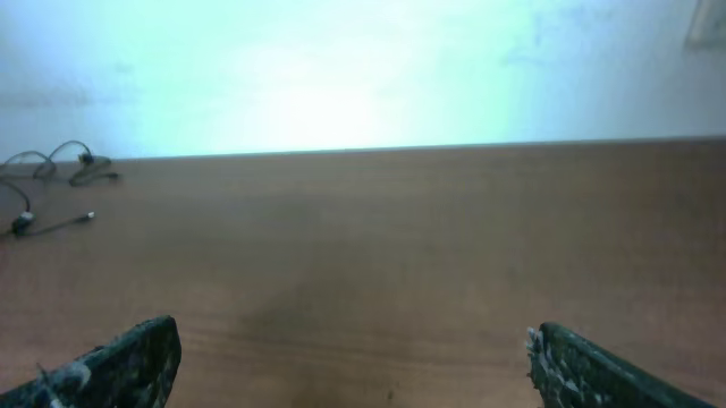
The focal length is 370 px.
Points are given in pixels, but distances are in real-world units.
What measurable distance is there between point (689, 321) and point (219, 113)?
2.263 ft

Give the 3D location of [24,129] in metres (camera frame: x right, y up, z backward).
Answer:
(-0.693, 0.153, -0.753)

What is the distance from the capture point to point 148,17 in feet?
1.940

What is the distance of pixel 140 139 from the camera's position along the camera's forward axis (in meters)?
0.723

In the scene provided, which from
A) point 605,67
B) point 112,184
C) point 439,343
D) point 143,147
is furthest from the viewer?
point 143,147

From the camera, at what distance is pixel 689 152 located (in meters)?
0.527

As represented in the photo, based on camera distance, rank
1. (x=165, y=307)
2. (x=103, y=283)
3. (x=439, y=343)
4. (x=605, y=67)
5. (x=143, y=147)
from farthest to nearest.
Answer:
1. (x=143, y=147)
2. (x=605, y=67)
3. (x=103, y=283)
4. (x=165, y=307)
5. (x=439, y=343)

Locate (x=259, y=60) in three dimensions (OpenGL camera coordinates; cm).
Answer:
(-16.5, 23.4, -60.0)

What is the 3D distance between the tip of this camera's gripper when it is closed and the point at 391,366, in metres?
0.228

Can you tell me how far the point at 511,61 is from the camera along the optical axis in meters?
0.543

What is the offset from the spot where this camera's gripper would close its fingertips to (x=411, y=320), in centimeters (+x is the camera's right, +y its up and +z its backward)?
(4.7, -7.2, -24.1)

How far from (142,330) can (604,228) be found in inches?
18.21

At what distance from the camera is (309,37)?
22.42 inches

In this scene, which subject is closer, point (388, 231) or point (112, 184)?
point (388, 231)

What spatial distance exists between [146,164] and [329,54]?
0.420 m

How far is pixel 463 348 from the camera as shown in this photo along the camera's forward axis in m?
0.305

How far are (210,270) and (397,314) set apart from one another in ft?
0.744

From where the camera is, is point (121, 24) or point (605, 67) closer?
point (605, 67)

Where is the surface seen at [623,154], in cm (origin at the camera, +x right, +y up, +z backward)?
(39.1, 7.3, -54.1)

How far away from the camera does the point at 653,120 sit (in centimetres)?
55.4

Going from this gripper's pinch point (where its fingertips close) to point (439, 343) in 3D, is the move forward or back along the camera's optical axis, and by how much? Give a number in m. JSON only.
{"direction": "forward", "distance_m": 0.217}

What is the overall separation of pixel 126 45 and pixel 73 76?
0.142 m

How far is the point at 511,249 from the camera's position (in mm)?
398

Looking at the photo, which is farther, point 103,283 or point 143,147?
point 143,147

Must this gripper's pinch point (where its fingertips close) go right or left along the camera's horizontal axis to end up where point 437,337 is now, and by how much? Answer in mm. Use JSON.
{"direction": "right", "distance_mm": 67}

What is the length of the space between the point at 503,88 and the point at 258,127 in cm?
42.0

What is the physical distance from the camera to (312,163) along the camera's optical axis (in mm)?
632
